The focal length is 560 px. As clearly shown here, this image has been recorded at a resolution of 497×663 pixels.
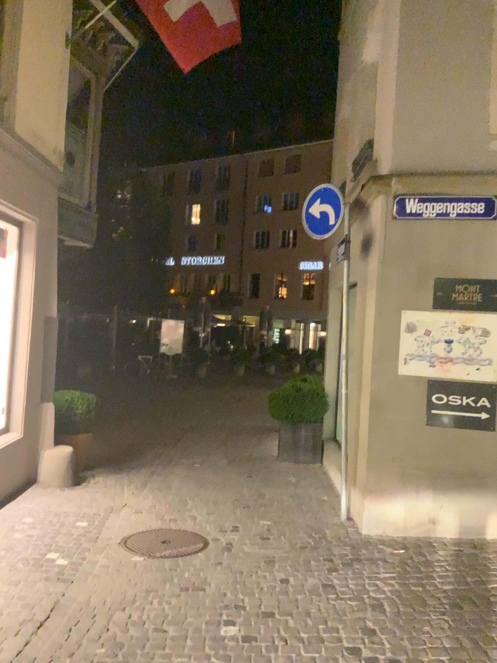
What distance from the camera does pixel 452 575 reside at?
393 cm

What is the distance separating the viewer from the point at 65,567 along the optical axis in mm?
3906

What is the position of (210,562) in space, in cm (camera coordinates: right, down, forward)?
(-28, 174, 407)

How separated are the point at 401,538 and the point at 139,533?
2.18m

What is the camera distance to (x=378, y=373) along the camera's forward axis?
16.1ft

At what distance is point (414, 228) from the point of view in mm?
4914

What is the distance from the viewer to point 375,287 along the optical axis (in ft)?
16.3

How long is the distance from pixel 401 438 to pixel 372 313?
1.12 m

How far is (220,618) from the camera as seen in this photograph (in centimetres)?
325

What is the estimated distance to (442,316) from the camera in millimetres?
4781

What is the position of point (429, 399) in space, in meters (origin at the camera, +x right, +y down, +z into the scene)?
(1.58, 0.65, 4.83)

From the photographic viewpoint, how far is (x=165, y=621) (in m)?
3.21

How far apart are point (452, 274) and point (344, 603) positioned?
2.77m

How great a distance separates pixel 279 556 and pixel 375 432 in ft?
4.58

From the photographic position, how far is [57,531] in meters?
4.63

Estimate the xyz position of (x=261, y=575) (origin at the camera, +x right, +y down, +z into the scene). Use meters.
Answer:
(0.10, 1.74, 3.87)
